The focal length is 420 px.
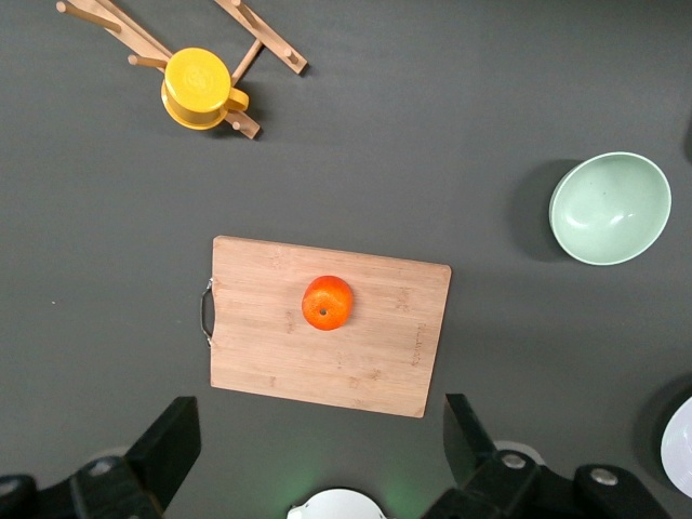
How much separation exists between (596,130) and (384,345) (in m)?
0.394

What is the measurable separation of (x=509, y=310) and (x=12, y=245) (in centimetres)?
74.0

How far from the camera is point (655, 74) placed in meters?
0.499

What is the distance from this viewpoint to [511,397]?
0.623 meters

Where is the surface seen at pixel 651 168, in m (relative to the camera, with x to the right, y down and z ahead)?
(0.347, -0.110, 0.477)

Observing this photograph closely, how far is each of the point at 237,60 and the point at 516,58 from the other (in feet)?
1.141

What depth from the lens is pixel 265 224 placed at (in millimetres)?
586

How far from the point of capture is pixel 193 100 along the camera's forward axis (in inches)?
17.53

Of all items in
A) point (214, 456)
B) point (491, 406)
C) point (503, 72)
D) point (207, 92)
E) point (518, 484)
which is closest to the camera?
point (518, 484)

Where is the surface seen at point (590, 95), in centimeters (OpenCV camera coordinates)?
(29.7, -20.7, 51.1)

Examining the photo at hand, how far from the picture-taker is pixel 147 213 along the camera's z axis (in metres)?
0.595

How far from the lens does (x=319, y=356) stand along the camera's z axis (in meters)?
0.618

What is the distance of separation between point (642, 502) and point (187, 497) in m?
0.803

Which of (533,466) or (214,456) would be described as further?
(214,456)

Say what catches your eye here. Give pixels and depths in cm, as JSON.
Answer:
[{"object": "pale rectangular bamboo cutting board", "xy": [270, 346], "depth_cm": 62.0}, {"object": "small round bright-orange orange", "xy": [325, 302], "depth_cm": 53.6}]

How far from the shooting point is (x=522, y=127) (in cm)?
52.7

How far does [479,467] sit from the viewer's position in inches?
4.33

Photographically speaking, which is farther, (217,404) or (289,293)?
(217,404)
